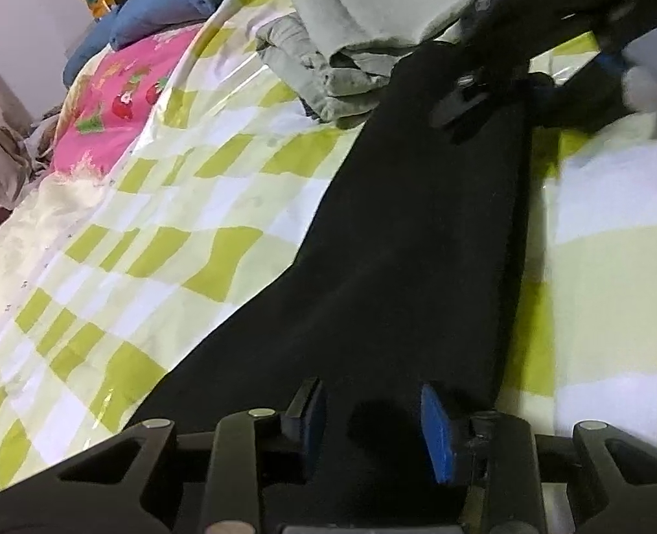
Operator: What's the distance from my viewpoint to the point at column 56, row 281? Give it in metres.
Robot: Estimated at 0.521 m.
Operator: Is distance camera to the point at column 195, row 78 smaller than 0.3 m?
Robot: no
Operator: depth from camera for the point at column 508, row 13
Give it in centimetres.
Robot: Roughly 16.9 cm from the viewpoint.
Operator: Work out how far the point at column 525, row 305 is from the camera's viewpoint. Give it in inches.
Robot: Maybe 7.0 in.
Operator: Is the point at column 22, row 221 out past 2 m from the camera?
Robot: no
